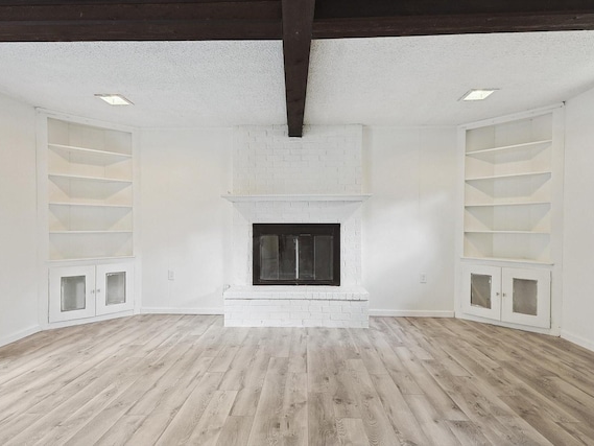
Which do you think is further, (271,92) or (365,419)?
(271,92)

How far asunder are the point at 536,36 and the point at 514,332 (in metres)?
2.99

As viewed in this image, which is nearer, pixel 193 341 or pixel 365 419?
pixel 365 419

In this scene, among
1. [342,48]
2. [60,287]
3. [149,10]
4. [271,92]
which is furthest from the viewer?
[60,287]

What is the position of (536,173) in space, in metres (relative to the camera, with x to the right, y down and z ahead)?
(2.64, -0.54, 3.91)

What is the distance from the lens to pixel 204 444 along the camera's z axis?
1.89 metres

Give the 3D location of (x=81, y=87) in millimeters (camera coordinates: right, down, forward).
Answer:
(-1995, -1258, 3233)

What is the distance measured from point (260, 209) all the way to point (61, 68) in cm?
247

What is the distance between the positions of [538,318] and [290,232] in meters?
2.94

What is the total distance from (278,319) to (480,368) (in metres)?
2.08

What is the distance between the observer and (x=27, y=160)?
3.73 meters

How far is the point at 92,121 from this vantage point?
169 inches

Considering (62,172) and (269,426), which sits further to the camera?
(62,172)

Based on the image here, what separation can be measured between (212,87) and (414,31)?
6.07ft

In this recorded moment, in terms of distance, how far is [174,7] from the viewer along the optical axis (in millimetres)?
1984

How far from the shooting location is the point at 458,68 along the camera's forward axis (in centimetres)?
281

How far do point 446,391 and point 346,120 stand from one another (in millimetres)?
3062

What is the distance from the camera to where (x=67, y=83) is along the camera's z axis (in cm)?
314

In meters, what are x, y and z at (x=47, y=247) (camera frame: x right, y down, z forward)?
(-2.83, 0.27, 3.95)

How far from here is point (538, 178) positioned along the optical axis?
4042 millimetres

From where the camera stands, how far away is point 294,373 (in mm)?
2783

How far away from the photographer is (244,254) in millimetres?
4548

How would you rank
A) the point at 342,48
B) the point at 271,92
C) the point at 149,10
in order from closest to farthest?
the point at 149,10
the point at 342,48
the point at 271,92
